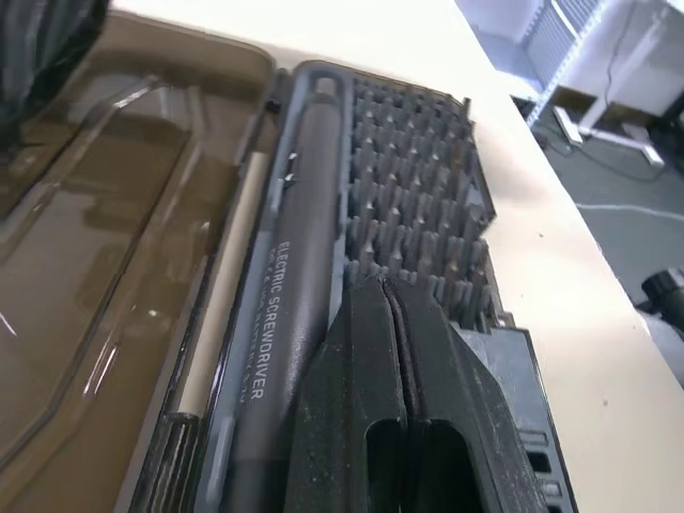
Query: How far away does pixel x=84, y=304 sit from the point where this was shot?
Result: ~4.0 inches
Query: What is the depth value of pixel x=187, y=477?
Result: ~3.0 inches
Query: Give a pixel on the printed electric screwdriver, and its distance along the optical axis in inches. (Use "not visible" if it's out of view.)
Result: x=289, y=289, 3.9 inches
